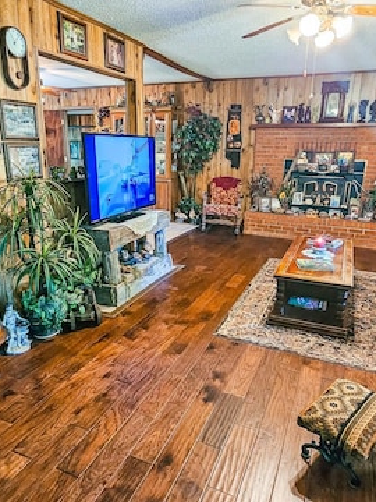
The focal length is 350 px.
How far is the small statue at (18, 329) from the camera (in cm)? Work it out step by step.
Endpoints: (10, 303), (16, 355)
Actual span ≈ 35.8 cm
Span in pixels = sqrt((16 - 10)^2 + (355 - 303)^2) = 52 px
Distance = focal length * actual span / span in pixels = 350 * 35.8 / 52 = 241.0 cm
